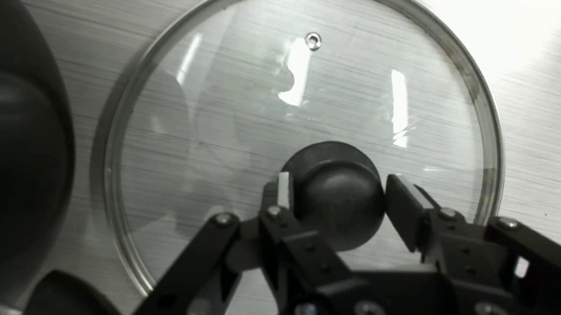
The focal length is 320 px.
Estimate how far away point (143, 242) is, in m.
0.204
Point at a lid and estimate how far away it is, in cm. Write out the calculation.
Location: (269, 77)
Opposite edges: (105, 161), (484, 83)
Size in pixels = √((484 − 105)² + (161 − 83)²) = 387 px
Real size ≈ 24.3 cm
Distance = focal length × real size ÷ size in pixels = 320 × 24.3 ÷ 387 = 20.1 cm
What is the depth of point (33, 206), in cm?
13.7
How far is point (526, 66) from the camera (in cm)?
21.5
